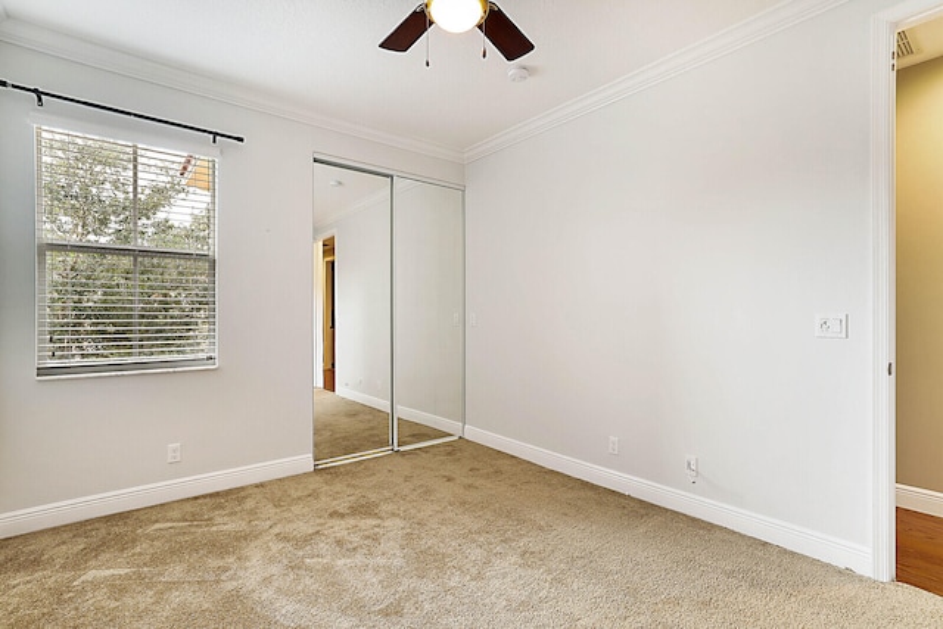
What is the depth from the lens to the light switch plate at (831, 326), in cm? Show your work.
Edges: (814, 326), (847, 326)
Actual span parallel to the image plane ≈ 15.5 cm
Apparent span = 847 - 814 = 33 px
Focal length ≈ 480 px
Depth = focal length * actual span / apparent span = 480 * 15.5 / 33 = 225.5 cm
